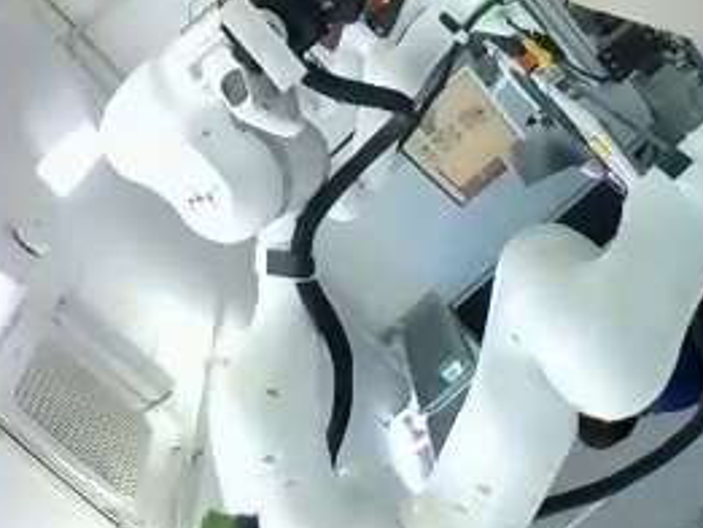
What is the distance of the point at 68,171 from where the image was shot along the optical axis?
4328 millimetres

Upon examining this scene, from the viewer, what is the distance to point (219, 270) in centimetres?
489.1

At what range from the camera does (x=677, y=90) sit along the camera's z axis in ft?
7.62

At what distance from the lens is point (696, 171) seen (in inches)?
31.40

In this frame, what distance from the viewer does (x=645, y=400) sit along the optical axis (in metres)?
0.76

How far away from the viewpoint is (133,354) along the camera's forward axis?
3609 mm

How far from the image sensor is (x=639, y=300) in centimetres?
76.9

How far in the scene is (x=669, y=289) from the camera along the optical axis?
2.543 ft

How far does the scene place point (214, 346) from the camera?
422.1cm
